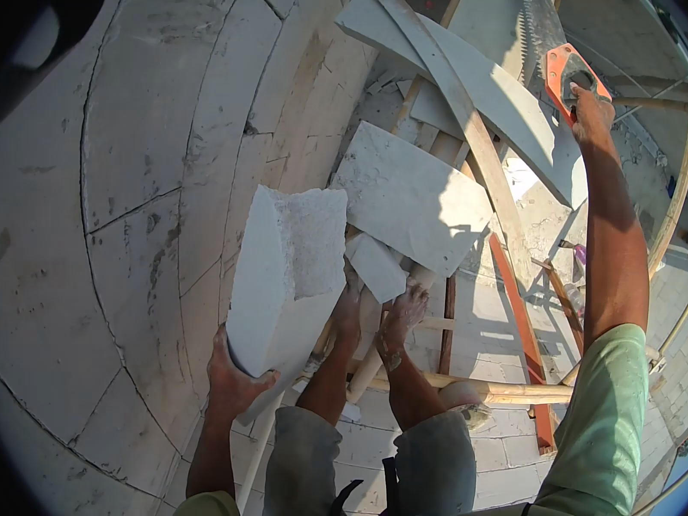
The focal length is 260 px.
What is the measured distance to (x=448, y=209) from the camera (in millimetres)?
462

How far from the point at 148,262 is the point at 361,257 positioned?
1.390 feet

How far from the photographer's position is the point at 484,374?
137.3 cm

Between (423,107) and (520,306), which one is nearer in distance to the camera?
(423,107)

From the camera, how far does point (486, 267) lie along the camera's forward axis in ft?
8.190

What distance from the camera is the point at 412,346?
1.473 m

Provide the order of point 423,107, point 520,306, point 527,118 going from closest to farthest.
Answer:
point 527,118, point 423,107, point 520,306

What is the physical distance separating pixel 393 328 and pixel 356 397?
1.528ft

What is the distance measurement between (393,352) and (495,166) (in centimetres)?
46.6

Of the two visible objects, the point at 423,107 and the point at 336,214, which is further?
the point at 423,107

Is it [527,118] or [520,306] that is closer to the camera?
[527,118]

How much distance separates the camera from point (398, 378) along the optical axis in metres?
0.530

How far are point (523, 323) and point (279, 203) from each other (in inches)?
71.94

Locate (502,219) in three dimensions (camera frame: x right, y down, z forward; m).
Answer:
(0.274, -0.069, 0.395)

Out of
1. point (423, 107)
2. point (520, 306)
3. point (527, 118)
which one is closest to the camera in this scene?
point (527, 118)

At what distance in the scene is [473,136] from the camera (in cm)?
36.6

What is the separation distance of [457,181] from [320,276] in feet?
0.975

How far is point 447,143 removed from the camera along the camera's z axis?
493 millimetres

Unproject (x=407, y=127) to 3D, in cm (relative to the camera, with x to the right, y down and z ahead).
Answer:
(13.0, -27.5, 49.4)

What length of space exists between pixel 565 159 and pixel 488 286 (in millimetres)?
2490

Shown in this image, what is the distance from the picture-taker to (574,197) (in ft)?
1.107

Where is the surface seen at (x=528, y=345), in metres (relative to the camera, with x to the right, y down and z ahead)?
(1.181, 0.573, 1.324)

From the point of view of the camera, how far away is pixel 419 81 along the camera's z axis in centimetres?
44.8
